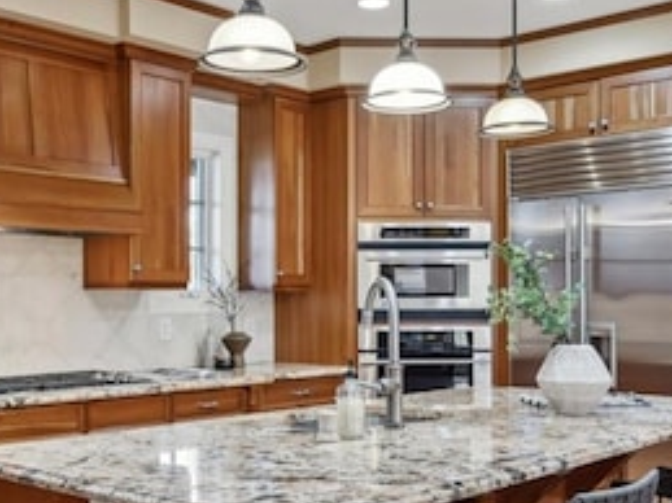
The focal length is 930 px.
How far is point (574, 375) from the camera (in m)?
3.02
